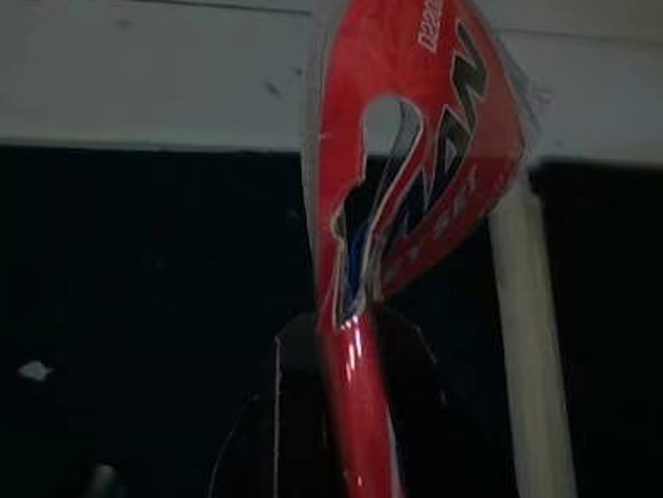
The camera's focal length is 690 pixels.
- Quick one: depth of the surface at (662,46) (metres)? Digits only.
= 0.904
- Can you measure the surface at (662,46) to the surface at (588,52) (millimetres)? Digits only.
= 103
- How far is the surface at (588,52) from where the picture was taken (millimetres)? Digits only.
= 883
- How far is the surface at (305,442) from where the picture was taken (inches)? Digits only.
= 2.8
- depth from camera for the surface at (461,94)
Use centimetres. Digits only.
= 11.5
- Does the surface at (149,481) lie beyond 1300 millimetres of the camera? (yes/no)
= No
